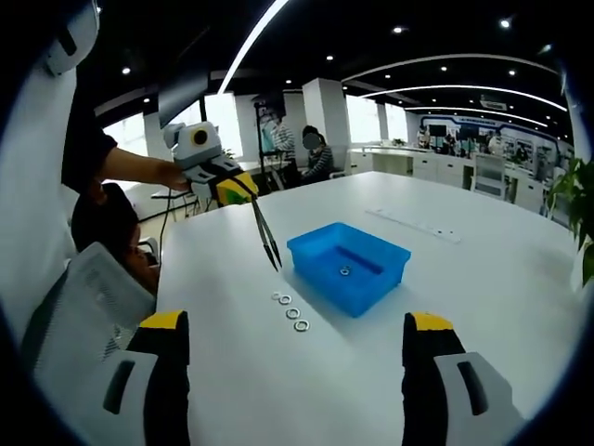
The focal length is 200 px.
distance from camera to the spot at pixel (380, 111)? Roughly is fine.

Roughly 4977 mm from the viewpoint.

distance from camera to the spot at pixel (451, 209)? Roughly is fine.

Roughly 491 mm from the viewpoint.

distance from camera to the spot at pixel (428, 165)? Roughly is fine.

Roughly 2054 mm from the viewpoint.

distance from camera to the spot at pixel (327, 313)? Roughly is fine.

Roughly 238 mm from the viewpoint.

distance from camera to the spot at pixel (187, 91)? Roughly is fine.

Roughly 631 mm from the viewpoint.

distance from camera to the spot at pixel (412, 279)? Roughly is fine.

Roughly 266 mm from the viewpoint.

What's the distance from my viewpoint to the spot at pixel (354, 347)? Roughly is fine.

The camera is 183 mm from the spot at pixel (354, 347).

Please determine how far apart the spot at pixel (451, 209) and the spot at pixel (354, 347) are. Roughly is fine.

Looks like 566 mm.

